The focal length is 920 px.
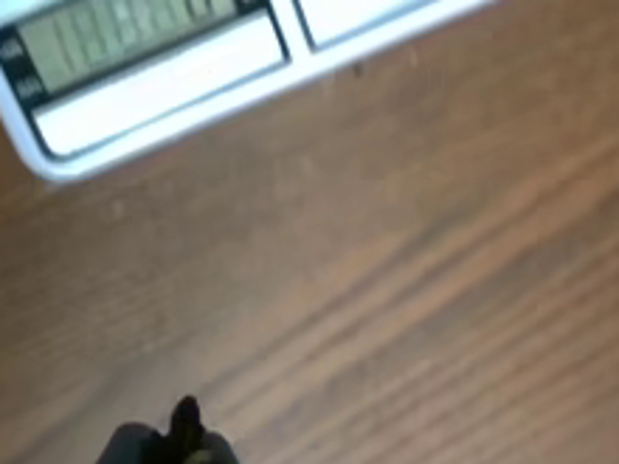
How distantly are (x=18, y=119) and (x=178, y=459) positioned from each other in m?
0.153

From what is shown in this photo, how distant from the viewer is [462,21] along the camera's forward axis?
26.1cm

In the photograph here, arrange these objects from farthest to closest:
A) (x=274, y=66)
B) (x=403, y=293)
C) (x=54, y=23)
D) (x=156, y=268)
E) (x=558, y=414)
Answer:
(x=558, y=414), (x=403, y=293), (x=156, y=268), (x=274, y=66), (x=54, y=23)

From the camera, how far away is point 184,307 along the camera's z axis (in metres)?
0.264

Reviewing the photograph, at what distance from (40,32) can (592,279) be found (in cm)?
18.3

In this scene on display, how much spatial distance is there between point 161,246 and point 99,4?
73mm

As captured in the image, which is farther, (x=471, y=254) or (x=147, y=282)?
(x=471, y=254)

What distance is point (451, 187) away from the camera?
275 mm

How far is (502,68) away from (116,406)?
0.486 feet

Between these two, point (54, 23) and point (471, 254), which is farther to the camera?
point (471, 254)

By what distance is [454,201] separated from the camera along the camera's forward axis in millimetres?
277

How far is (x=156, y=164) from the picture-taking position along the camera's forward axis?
250 millimetres

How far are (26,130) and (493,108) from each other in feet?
0.438

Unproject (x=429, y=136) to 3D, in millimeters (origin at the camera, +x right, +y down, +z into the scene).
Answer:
(33, -28, 269)

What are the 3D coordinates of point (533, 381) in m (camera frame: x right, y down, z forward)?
(0.068, 0.046, 0.302)

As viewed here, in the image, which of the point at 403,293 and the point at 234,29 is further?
the point at 403,293

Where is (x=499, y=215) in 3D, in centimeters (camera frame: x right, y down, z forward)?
(5.5, -0.6, 28.2)

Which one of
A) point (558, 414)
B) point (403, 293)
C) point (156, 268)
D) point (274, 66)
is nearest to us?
point (274, 66)

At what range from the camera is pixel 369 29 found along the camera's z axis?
23.9 cm

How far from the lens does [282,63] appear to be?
0.235 metres

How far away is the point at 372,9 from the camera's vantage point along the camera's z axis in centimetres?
23.7

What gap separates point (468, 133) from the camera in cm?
27.2

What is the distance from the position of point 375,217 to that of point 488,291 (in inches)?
1.72
